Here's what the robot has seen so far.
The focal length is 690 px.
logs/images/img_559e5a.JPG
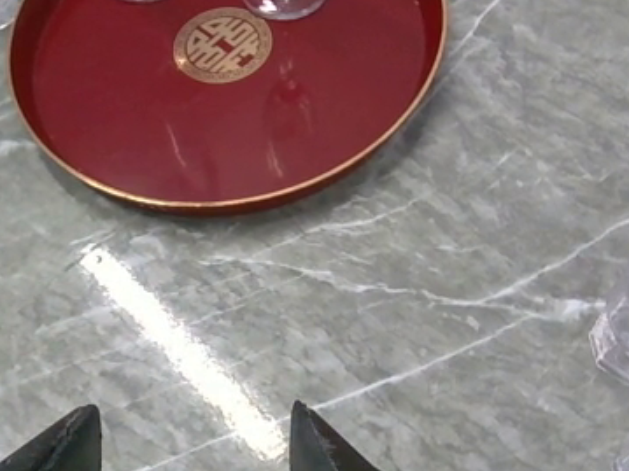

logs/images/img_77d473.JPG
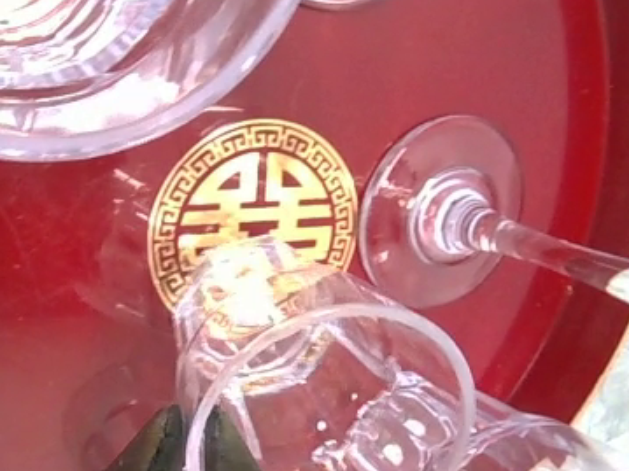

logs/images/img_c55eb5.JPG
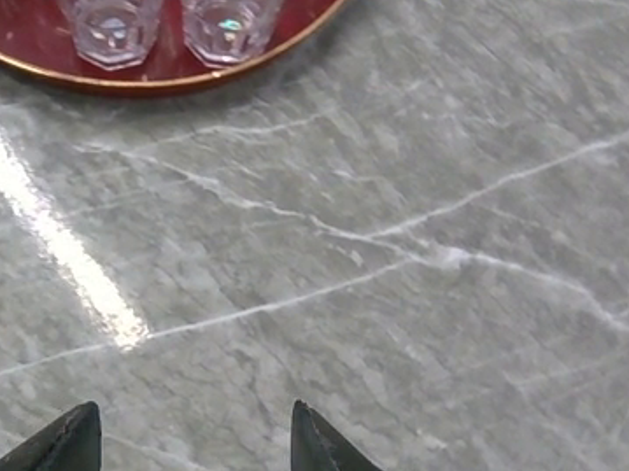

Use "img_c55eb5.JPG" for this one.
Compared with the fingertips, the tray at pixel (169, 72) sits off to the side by 2.3 centimetres to the left.
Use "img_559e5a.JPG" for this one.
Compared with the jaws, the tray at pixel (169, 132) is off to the left.
